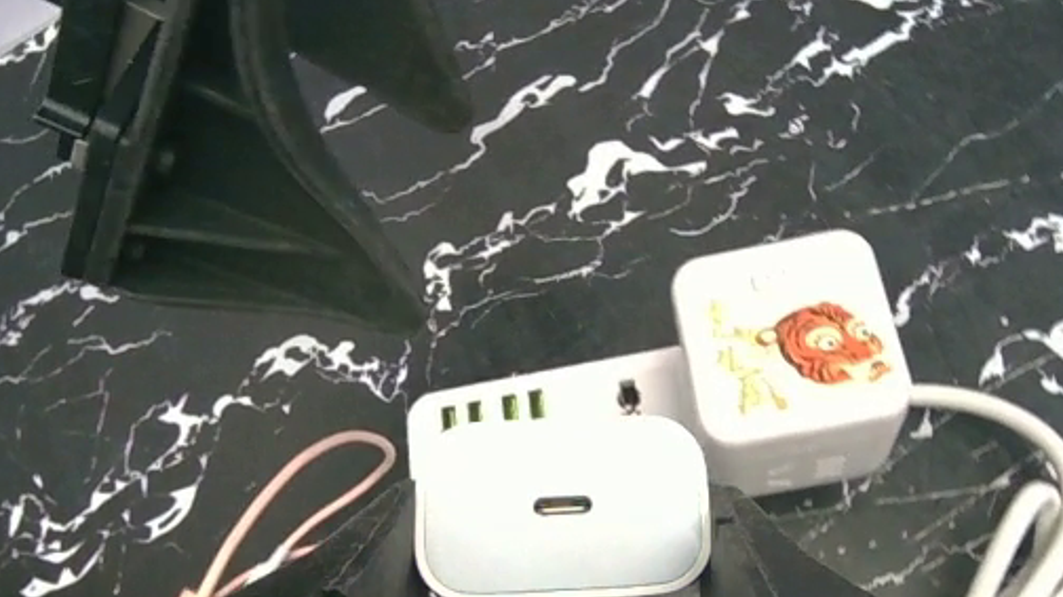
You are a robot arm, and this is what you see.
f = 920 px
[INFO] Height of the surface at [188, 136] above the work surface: 17.3 centimeters
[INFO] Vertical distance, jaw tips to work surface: 17.4 centimeters
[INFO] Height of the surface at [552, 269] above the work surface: 0.0 centimeters
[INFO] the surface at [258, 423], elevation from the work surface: 0.0 centimeters
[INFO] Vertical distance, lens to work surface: 31.7 centimeters
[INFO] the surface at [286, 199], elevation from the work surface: 15.3 centimeters
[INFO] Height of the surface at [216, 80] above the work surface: 18.8 centimeters
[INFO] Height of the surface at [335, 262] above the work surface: 13.2 centimeters
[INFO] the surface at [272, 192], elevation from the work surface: 15.6 centimeters
